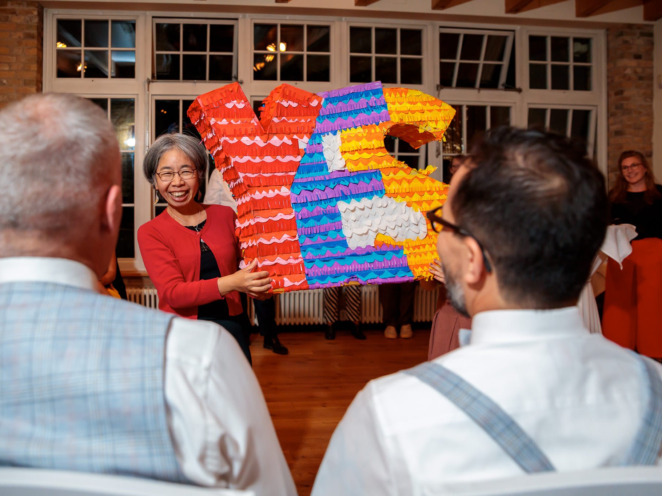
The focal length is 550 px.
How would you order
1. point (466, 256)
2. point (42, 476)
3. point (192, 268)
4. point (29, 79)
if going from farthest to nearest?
point (29, 79) > point (192, 268) > point (466, 256) > point (42, 476)

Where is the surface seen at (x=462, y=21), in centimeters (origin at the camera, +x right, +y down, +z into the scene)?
(129, -223, 541)

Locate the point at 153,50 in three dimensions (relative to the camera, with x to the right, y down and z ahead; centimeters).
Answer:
(-169, -188, 513)

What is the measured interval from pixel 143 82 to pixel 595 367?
512 centimetres

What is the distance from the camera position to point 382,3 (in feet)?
16.5

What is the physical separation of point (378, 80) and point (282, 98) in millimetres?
3864

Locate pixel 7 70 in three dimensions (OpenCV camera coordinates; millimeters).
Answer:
(-2885, -1582, 4778)

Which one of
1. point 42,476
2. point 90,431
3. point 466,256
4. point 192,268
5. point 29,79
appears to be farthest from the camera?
point 29,79

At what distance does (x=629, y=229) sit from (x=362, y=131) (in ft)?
7.47

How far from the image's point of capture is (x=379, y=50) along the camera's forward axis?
5.40 metres

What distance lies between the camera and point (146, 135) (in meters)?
5.12

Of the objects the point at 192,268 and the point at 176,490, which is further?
the point at 192,268

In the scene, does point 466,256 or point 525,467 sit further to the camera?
point 466,256

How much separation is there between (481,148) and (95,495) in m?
0.70

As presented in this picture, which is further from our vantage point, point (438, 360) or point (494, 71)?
point (494, 71)

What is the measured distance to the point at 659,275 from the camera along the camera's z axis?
4.09 metres

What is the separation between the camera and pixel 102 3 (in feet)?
15.8

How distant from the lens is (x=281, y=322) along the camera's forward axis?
5176mm

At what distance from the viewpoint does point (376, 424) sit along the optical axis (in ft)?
2.43

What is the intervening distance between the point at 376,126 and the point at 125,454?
1405 mm

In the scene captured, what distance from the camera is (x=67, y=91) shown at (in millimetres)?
4971

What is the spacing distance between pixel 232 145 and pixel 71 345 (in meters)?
1.14

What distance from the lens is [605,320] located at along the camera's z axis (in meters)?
4.22
